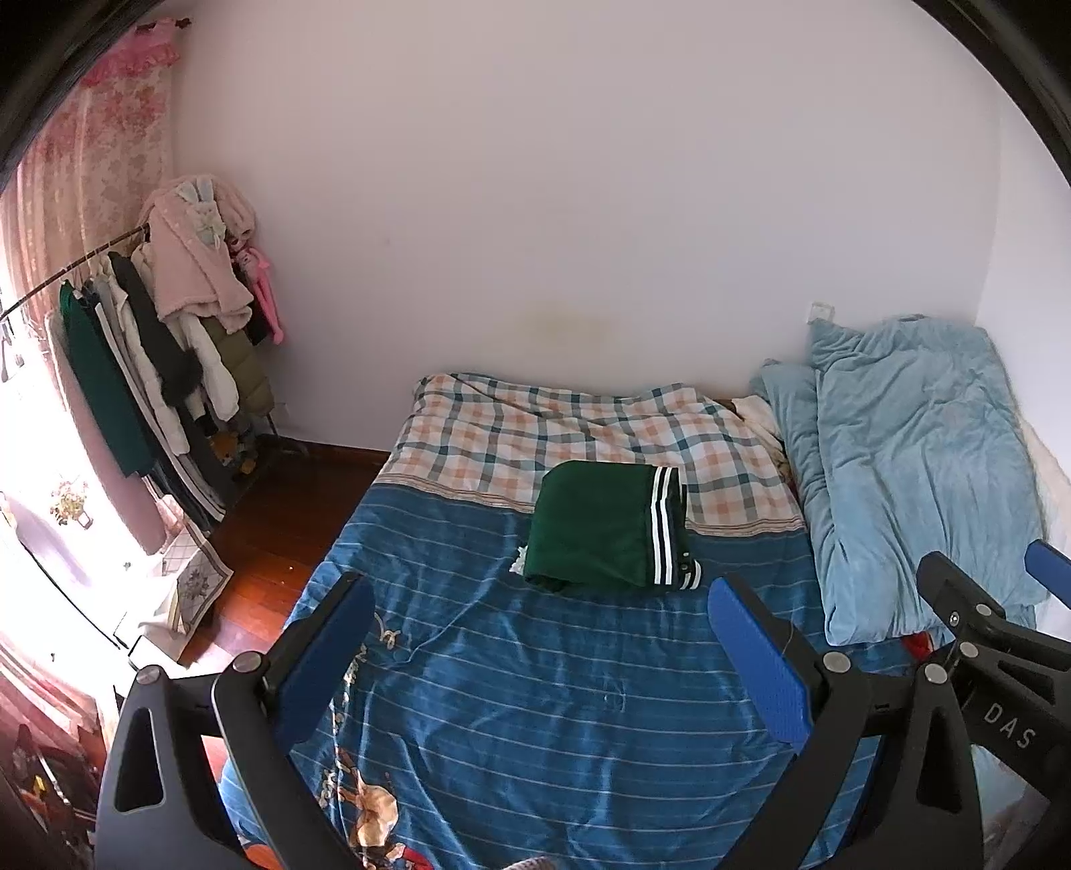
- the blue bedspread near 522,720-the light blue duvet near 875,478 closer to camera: the blue bedspread
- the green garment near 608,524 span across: 29 cm
